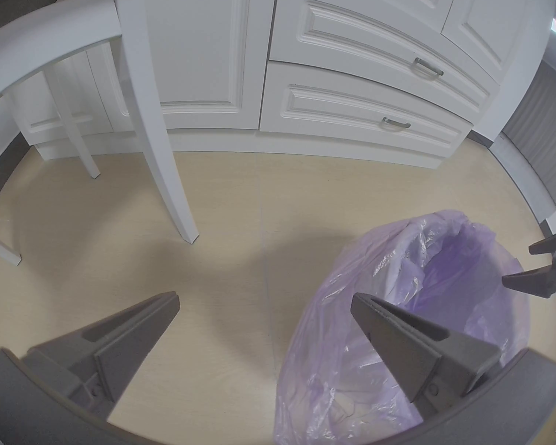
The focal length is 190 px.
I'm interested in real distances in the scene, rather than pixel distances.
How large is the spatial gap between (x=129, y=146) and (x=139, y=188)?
163 millimetres

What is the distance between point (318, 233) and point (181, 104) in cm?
44.3

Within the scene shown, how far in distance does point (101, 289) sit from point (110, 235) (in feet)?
0.41

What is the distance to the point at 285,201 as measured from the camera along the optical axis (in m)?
0.47

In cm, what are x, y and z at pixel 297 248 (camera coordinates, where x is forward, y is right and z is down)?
(40.5, 4.1, 5.5)

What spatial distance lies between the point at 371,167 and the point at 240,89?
1.596ft

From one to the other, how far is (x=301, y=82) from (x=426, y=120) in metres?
0.44

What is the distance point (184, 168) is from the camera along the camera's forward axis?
463mm

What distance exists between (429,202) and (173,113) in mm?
836

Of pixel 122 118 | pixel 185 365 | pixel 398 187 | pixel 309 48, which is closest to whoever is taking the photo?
pixel 185 365

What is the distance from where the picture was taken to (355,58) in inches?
12.28

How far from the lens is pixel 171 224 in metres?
0.38

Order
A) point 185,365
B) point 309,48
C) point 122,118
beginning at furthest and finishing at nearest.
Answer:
point 122,118 → point 309,48 → point 185,365

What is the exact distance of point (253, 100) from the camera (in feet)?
1.27

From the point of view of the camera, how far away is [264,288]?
35.0 centimetres

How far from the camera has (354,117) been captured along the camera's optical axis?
455mm

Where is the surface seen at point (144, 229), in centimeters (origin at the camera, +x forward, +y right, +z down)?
(35.7, -28.6, 2.1)

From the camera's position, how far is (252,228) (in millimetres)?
411

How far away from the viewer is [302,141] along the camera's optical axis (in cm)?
51.7

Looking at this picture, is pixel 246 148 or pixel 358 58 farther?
pixel 246 148

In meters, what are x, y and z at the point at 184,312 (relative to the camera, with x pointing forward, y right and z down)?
(0.299, -0.161, 0.161)

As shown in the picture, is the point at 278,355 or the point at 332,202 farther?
the point at 332,202
